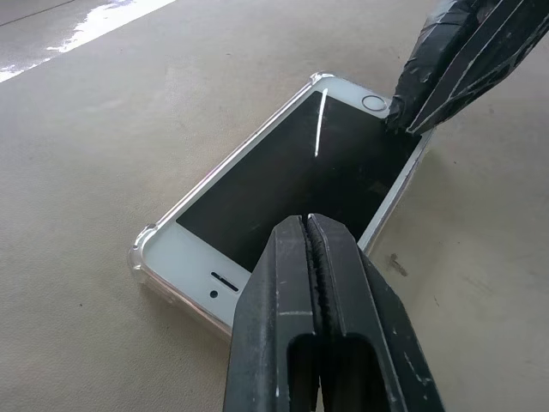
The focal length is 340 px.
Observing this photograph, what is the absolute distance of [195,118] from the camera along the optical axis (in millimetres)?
136

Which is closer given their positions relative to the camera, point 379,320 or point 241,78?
point 379,320

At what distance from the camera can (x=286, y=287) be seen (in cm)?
6.6

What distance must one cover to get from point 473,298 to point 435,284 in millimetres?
12

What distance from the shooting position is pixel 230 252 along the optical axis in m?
0.10

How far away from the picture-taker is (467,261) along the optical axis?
0.11 meters

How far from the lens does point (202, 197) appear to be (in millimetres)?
108

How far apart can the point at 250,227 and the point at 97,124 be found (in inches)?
2.94

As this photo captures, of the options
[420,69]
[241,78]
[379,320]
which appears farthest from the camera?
[241,78]

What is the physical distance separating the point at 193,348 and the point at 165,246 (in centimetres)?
2.9

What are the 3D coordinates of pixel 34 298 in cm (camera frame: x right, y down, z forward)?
(-6.8, 2.6, 9.4)

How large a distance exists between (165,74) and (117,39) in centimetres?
3.6

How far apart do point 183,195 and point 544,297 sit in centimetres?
12.3

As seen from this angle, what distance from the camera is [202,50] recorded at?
0.16 m

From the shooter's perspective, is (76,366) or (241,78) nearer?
(76,366)

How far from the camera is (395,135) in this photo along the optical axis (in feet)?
0.43

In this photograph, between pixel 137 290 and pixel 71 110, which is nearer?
pixel 137 290

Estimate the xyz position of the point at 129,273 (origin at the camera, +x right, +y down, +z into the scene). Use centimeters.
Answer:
(-4.4, 2.0, 10.2)

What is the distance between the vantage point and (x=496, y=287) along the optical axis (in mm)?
107

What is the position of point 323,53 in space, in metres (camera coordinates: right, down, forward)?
(0.025, -0.077, 0.168)

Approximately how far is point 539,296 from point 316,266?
8.4 centimetres

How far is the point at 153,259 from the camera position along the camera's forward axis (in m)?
0.10

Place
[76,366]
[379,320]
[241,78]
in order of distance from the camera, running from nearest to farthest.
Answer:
[379,320], [76,366], [241,78]
